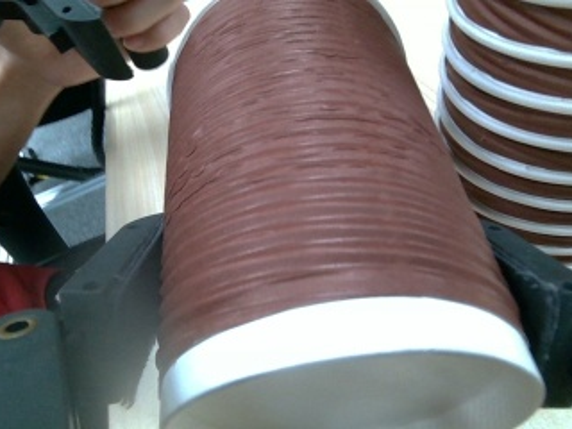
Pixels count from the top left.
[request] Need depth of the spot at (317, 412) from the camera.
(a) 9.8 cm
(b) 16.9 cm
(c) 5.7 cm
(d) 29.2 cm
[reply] c
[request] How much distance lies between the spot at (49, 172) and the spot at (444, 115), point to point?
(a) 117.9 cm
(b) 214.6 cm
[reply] a
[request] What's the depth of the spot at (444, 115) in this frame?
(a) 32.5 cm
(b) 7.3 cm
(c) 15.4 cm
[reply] c
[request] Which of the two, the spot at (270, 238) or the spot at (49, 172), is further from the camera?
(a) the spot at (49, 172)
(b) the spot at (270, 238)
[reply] a
